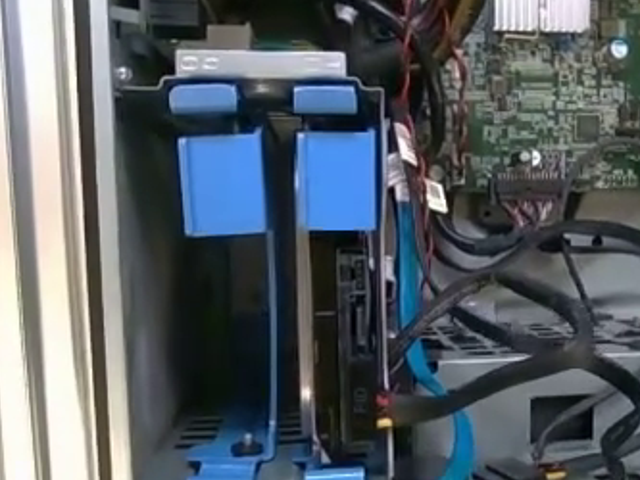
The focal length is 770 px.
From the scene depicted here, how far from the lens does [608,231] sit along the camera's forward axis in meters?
0.35

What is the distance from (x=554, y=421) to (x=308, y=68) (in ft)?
0.49

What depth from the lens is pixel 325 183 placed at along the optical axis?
0.21m

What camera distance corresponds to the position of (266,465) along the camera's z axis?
0.751ft

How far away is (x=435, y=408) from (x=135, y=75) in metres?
0.12

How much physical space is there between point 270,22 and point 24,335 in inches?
6.96

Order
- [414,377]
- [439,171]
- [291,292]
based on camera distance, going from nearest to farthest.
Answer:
[291,292], [414,377], [439,171]

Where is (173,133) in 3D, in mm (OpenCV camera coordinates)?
(-38, -28, 211)

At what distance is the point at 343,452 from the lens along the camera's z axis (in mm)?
210

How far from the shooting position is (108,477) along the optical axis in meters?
0.20

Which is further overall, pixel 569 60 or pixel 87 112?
pixel 569 60

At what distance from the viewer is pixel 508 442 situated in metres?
0.26

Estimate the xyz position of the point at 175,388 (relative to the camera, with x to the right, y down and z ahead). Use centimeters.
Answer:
(-5.0, 5.3, 27.5)

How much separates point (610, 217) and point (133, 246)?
23.6 centimetres

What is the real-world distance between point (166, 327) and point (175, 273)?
0.088 feet

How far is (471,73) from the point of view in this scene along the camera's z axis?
339 millimetres

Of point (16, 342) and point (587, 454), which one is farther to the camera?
point (16, 342)

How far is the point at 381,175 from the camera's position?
0.21m

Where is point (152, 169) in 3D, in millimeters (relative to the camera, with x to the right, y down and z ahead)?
(-49, -20, 235)

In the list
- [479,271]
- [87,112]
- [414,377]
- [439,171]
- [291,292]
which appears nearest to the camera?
[87,112]

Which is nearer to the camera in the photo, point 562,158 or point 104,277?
point 104,277

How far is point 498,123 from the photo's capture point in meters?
0.34

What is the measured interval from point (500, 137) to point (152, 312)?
179 millimetres
